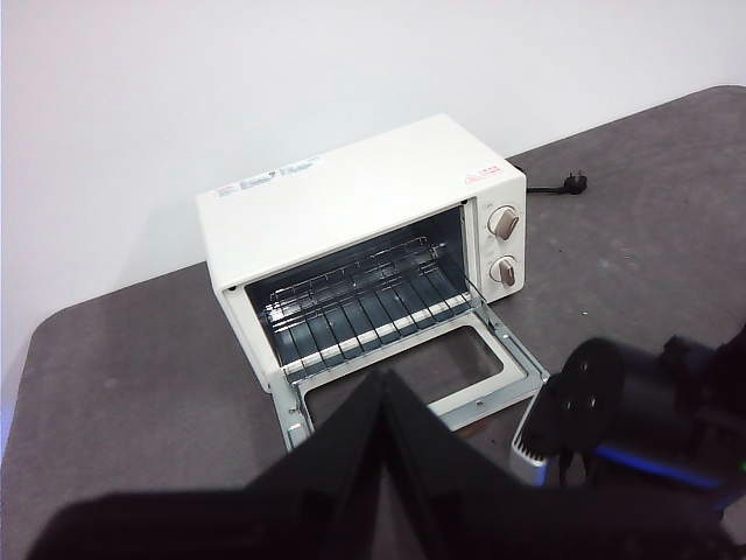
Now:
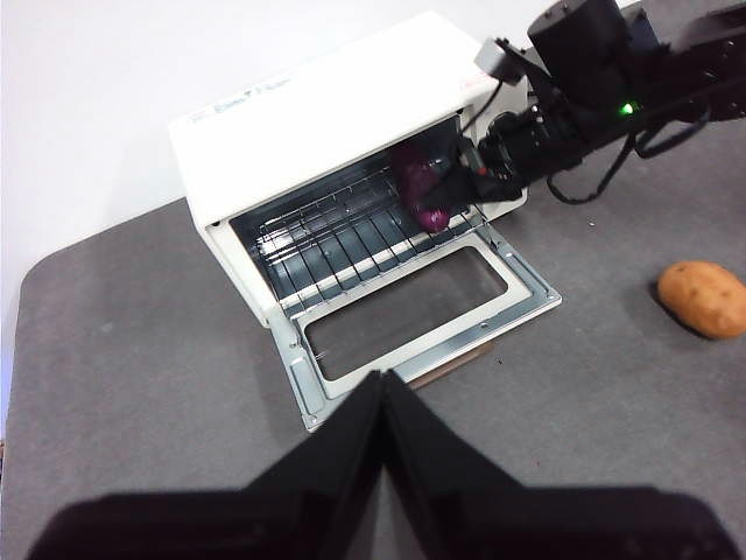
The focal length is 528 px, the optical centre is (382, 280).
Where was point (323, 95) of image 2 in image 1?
[341, 179]
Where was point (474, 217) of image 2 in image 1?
[474, 299]
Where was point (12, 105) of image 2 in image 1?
[52, 168]
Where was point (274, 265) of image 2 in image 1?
[280, 332]
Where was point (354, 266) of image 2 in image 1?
[358, 337]
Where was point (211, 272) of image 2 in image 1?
[218, 335]
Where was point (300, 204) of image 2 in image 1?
[310, 276]
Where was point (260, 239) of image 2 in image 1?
[269, 306]
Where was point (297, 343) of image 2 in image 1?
[297, 409]
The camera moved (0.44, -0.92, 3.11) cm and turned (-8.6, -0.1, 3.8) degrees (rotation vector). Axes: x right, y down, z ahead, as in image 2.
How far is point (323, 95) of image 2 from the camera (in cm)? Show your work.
Same point in image 1: (341, 179)
Lens distortion: small
Corrected for the turn = (341, 179) rotated by (8.6, 0.1, -3.8) degrees = (331, 97)
Shift in x = 331 - 323 = 8 px, too small to triangulate
Depth by eye ≈ 59.3 cm
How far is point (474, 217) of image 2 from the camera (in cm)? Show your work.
Same point in image 1: (474, 299)
Lens distortion: small
Corrected for the turn = (474, 299) rotated by (8.6, 0.1, -3.8) degrees = (474, 213)
Shift in y = 213 - 217 = -4 px, too small to triangulate
Depth by eye ≈ 65.2 cm
